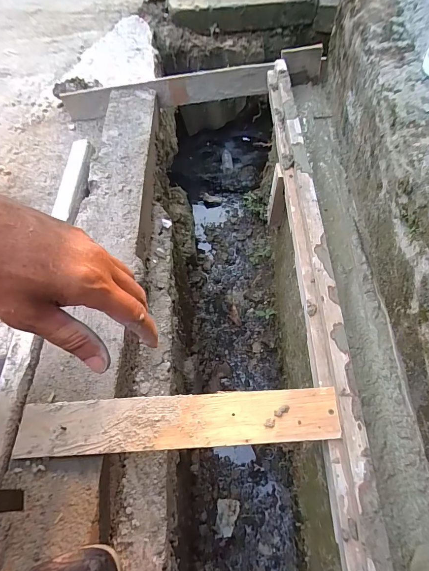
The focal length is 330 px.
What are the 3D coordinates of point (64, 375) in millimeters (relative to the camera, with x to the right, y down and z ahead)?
(-244, 150, 549)

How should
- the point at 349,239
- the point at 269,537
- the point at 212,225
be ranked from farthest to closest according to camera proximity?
the point at 212,225 → the point at 269,537 → the point at 349,239

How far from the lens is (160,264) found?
2.574ft

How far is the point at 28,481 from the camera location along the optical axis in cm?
46.0

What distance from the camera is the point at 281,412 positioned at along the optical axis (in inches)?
18.09

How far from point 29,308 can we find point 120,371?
370mm

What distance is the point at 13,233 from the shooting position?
216 millimetres

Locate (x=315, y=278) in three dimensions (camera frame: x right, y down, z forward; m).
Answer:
(0.176, -0.010, 0.571)

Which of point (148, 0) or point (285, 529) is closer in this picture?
point (285, 529)

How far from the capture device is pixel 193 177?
1.642 m

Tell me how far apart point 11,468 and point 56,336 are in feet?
1.222

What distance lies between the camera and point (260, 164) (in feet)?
5.385

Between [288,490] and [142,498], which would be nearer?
[142,498]

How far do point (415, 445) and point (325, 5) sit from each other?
180.9cm

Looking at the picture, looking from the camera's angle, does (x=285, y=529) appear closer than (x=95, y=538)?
No

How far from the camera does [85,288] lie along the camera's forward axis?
23.1 cm

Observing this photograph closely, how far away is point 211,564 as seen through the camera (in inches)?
29.90

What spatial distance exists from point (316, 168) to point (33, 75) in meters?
0.992

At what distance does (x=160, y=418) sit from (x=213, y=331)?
2.243 ft

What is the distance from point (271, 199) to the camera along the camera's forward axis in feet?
3.154

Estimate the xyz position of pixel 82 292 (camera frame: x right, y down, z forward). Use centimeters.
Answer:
(-8.8, 0.6, 23.1)

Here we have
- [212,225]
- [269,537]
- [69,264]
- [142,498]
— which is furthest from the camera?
[212,225]

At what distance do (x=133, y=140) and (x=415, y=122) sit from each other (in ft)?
2.047
